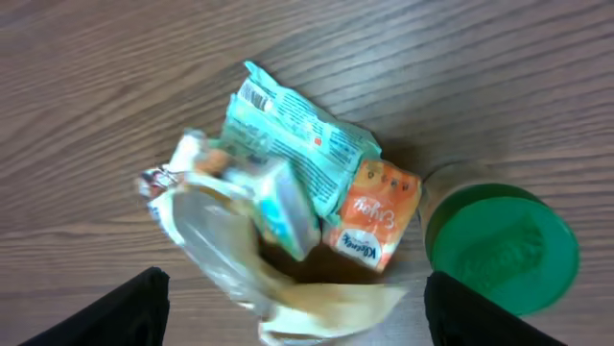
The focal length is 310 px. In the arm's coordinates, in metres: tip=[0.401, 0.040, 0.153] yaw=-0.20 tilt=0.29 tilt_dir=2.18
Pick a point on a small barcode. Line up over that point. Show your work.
Small barcode: at (250, 92)
Spot straight below the gripper: (343, 182)
Error right in the image ≈ -0.072 m
Error up in the image ≈ 0.060 m
Image right, in the arm's axes = (cos(yaw), sin(yaw)) = (cos(-0.20), sin(-0.20)) = (0.980, -0.199)
Image up, in the arm's axes = (-sin(yaw), cos(yaw)) = (0.199, 0.980)
Move = error right × image right + error up × image up = -0.072 × (0.980, -0.199) + 0.060 × (0.199, 0.980) = (-0.059, 0.073) m
Goal = tip + move = (0.401, 0.040) + (-0.059, 0.073) = (0.342, 0.113) m
Distance to move = √((-0.059)² + 0.073²) = 0.094 m
Lined up before the move (within 0.02 m)? 0.094 ≥ 0.02, so no
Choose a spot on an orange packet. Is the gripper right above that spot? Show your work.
Orange packet: at (380, 203)
Spot straight below the gripper: (343, 182)
Error right in the image ≈ 0.024 m
Error up in the image ≈ -0.014 m
Image right, in the arm's axes = (cos(yaw), sin(yaw)) = (cos(-0.20), sin(-0.20)) = (0.980, -0.199)
Image up, in the arm's axes = (-sin(yaw), cos(yaw)) = (0.199, 0.980)
Move = error right × image right + error up × image up = 0.024 × (0.980, -0.199) + (-0.014) × (0.199, 0.980) = (0.021, -0.018) m
Goal = tip + move = (0.401, 0.040) + (0.021, -0.018) = (0.422, 0.022) m
Distance to move = √(0.021² + (-0.018)²) = 0.028 m
Lined up (within 0.02 m)? 0.028 ≥ 0.02, so no
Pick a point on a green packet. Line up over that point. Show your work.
Green packet: at (278, 126)
Spot straight below the gripper: (343, 182)
Error right in the image ≈ -0.050 m
Error up in the image ≈ 0.036 m
Image right, in the arm's axes = (cos(yaw), sin(yaw)) = (cos(-0.20), sin(-0.20)) = (0.980, -0.199)
Image up, in the arm's axes = (-sin(yaw), cos(yaw)) = (0.199, 0.980)
Move = error right × image right + error up × image up = -0.050 × (0.980, -0.199) + 0.036 × (0.199, 0.980) = (-0.042, 0.045) m
Goal = tip + move = (0.401, 0.040) + (-0.042, 0.045) = (0.359, 0.085) m
Distance to move = √((-0.042)² + 0.045²) = 0.062 m
Lined up before the move (within 0.02 m)? 0.062 ≥ 0.02, so no
